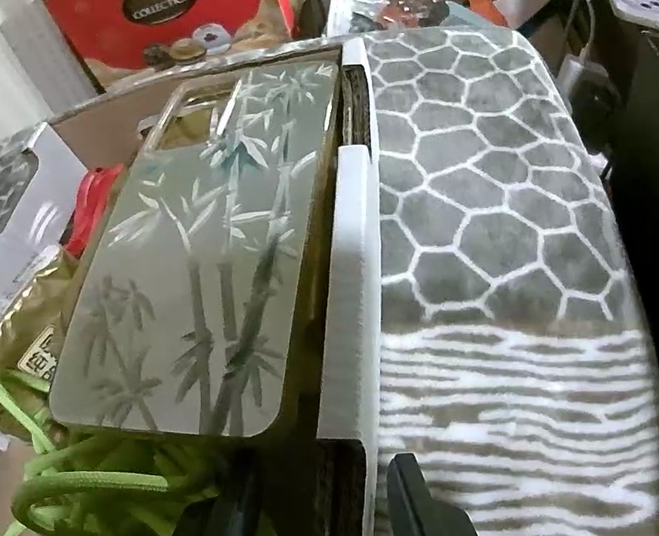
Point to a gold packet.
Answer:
[18, 345]

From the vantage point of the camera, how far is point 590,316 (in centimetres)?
16.3

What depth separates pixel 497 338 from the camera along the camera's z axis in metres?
0.167

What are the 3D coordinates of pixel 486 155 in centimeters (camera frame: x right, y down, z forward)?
(7.7, -5.7, 22.3)

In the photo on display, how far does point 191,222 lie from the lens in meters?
0.144

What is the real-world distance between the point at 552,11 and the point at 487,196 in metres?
0.578

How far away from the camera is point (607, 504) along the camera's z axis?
4.77 inches

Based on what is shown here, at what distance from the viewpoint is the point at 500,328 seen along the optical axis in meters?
0.169

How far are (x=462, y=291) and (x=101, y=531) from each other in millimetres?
151

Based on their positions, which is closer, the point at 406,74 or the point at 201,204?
the point at 201,204

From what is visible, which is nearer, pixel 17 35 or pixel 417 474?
pixel 417 474

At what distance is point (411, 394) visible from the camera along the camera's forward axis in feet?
0.528

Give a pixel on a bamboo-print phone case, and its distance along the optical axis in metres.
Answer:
(211, 260), 0.133 metres

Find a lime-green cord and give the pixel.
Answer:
(88, 499)

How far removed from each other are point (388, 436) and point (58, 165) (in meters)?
0.224

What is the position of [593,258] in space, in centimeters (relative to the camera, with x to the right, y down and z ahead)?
(11.0, -0.7, 17.7)

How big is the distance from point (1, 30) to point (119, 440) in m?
0.803

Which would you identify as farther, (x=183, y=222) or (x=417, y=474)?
(x=183, y=222)

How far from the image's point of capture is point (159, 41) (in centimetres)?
63.4

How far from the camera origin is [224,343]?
0.376ft
